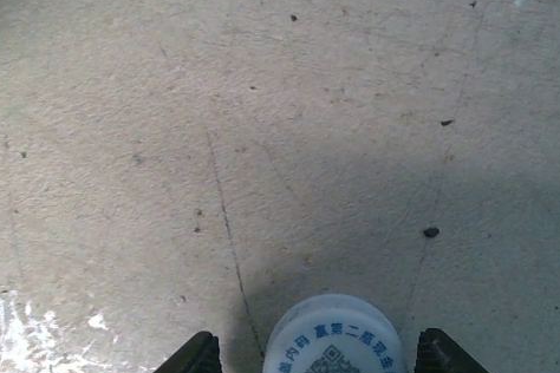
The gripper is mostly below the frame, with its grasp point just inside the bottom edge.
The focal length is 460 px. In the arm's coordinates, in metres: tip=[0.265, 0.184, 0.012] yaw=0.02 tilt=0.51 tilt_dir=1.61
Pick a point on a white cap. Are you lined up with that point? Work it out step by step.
White cap: pixel (336, 372)
Going straight down, the gripper lands at: (319, 355)
Gap right in the image ≈ 0.003 m
Gap up in the image ≈ -0.002 m
Image right, in the arm's axes = (cos(yaw), sin(yaw)) = (cos(0.02), sin(0.02)) = (1.000, 0.020)
Image up, in the arm's axes = (-sin(yaw), cos(yaw)) = (-0.020, 1.000)
Move = gap right * image right + gap up * image up = 0.003 * (1.000, 0.020) + (-0.002) * (-0.020, 1.000) = (0.003, -0.002) m
Goal = tip + move = (0.265, 0.184) + (0.003, -0.002) = (0.268, 0.182) m
Length of the move = sqrt(0.003^2 + (-0.002)^2) = 0.004 m
Lined up (within 0.02 m)? 0.004 < 0.02, so yes
